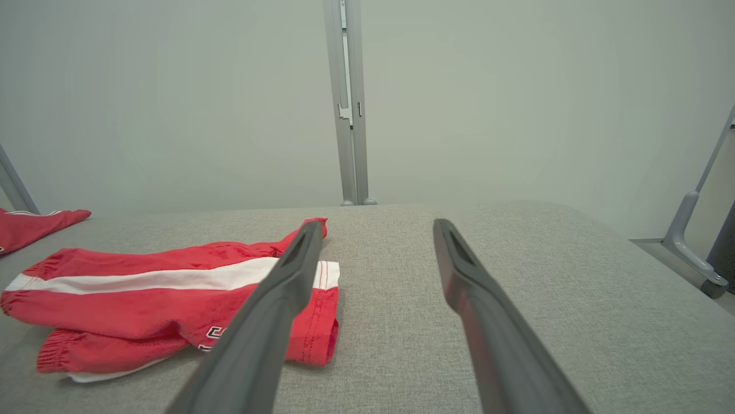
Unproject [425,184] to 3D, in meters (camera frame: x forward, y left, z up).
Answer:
(0.793, -0.162, 0.060)

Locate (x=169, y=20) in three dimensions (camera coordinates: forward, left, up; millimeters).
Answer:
(619, 450, 418)

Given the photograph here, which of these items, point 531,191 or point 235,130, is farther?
point 531,191

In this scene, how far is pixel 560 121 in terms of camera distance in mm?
710

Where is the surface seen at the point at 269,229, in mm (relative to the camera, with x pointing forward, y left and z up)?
(421, 146, -35)

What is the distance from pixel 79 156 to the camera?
2.474 feet

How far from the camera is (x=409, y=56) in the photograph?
2.155 feet

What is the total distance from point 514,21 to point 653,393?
0.706m

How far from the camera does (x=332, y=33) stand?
0.635 metres

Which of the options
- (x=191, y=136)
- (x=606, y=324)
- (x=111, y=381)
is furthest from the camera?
(x=191, y=136)

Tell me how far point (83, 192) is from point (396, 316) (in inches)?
40.46

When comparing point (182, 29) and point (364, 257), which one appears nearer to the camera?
point (364, 257)

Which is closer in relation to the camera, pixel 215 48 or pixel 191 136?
pixel 215 48

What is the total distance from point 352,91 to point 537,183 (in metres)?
0.562

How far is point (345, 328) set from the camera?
0.254 m

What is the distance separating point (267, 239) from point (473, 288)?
356 mm

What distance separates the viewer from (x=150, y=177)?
2.557 ft

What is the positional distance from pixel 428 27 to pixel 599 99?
462 mm

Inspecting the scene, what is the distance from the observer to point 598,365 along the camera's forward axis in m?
0.217

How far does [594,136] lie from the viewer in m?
0.724

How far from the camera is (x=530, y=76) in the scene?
669 millimetres

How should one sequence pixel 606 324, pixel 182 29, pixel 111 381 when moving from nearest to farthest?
pixel 111 381 < pixel 606 324 < pixel 182 29
